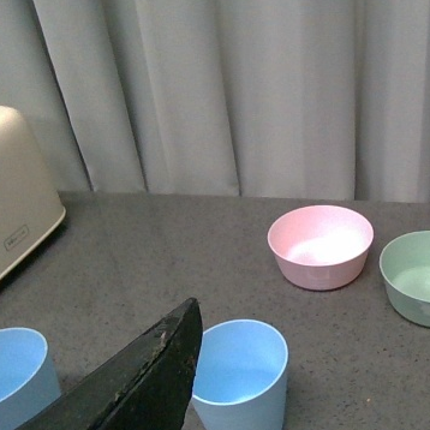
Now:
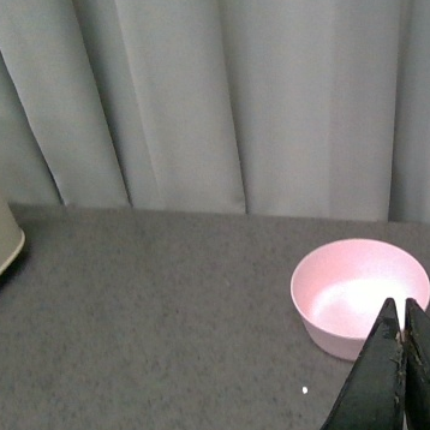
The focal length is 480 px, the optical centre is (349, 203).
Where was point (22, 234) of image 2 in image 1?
[63, 209]
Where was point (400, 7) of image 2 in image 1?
[353, 29]
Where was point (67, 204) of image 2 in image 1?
[96, 190]
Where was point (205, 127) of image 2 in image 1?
[207, 124]
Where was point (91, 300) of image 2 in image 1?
[117, 254]
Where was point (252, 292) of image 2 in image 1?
[241, 248]
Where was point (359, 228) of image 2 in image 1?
[330, 205]
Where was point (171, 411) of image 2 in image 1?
hidden
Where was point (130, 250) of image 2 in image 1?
[146, 221]
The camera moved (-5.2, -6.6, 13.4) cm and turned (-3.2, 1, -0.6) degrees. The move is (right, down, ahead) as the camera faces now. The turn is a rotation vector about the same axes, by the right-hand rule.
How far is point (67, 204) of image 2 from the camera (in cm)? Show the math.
Match in image 1: (96, 190)
Lens distortion: small
Without the rotation = (96, 190) rotated by (3.2, -1, 0.6) degrees = (85, 160)
Parallax in y = 160 - 204 = -44 px
Pixels from centre = 160 - 203 = -43 px
Depth = (focal length * move down - pixels from centre * move ahead) / parallax = (480 * (-6.6) - (-43) * 13.4) / (-44) = (-3168 - (-576.2)) / (-44) = -2591.8 / (-44) = 58.9 cm
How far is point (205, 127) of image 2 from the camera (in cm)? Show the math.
Match in image 1: (207, 124)
Lens distortion: small
Without the rotation = (207, 124) rotated by (3.2, -1, 0.6) degrees = (197, 94)
Parallax in y = 94 - 127 = -33 px
Pixels from centre = 94 - 203 = -109 px
Depth = (focal length * move down - pixels from centre * move ahead) / parallax = (480 * (-6.6) - (-109) * 13.4) / (-33) = (-3168 - (-1460.6)) / (-33) = -1707.4 / (-33) = 51.7 cm
